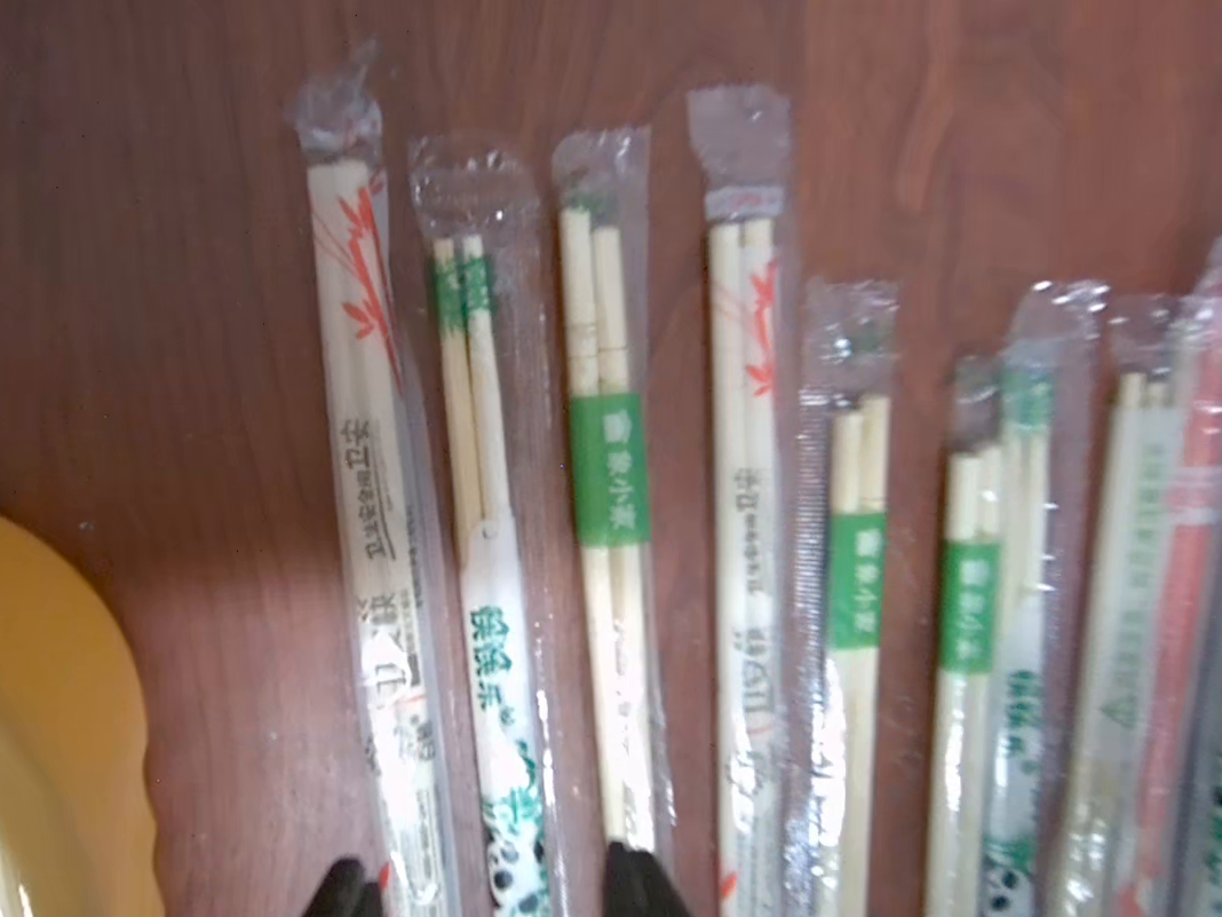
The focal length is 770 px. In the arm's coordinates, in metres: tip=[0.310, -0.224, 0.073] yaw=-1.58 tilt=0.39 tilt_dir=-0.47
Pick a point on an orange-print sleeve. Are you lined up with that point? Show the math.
Orange-print sleeve: pixel (367, 496)
Spot straight below the gripper: (450, 668)
Gap right in the image ≈ -0.015 m
Gap up in the image ≈ 0.034 m
Image right, in the arm's axes = (cos(yaw), sin(yaw)) = (cos(-1.58), sin(-1.58)) = (-0.009, -1.000)
Image up, in the arm's axes = (-sin(yaw), cos(yaw)) = (1.000, -0.009)
Move = gap right · image right + gap up · image up = -0.015 · (-0.009, -1.000) + 0.034 · (1.000, -0.009) = (0.034, 0.015) m
Target = tip + move = (0.310, -0.224) + (0.034, 0.015) = (0.344, -0.209) m
Distance to move = √(0.034² + 0.015²) = 0.037 m
Lined up (within 0.02 m)? 0.037 ≥ 0.02, so no
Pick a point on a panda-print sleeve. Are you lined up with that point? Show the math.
Panda-print sleeve: pixel (493, 639)
Spot straight below the gripper: (450, 668)
Gap right in the image ≈ 0.008 m
Gap up in the image ≈ 0.006 m
Image right, in the arm's axes = (cos(yaw), sin(yaw)) = (cos(-1.58), sin(-1.58)) = (-0.009, -1.000)
Image up, in the arm's axes = (-sin(yaw), cos(yaw)) = (1.000, -0.009)
Move = gap right · image right + gap up · image up = 0.008 · (-0.009, -1.000) + 0.006 · (1.000, -0.009) = (0.006, -0.008) m
Target = tip + move = (0.310, -0.224) + (0.006, -0.008) = (0.316, -0.232) m
Distance to move = √(0.006² + (-0.008)²) = 0.010 m
Lined up (within 0.02 m)? 0.010 < 0.02, so yes
